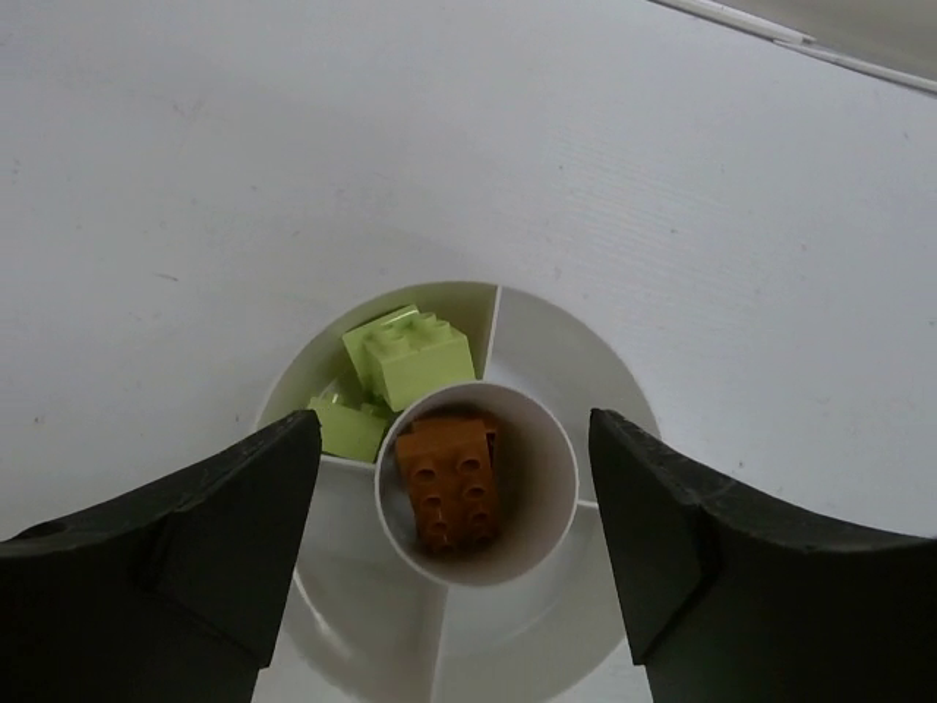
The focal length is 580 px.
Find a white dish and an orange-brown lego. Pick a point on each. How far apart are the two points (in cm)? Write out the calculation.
White dish: pixel (542, 344), depth ≈ 23.0 cm
Orange-brown lego: pixel (454, 476), depth ≈ 20.5 cm
Offset in the image plane ≈ 5.9 cm
Depth offset = 23.0 - 20.5 = 2.5 cm
Distance = √(offset in the image plane² + depth offset²) = √(5.9² + 2.5²) = 6.4 cm
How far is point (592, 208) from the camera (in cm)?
33.5
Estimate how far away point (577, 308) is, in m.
0.32
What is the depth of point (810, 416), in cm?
32.3
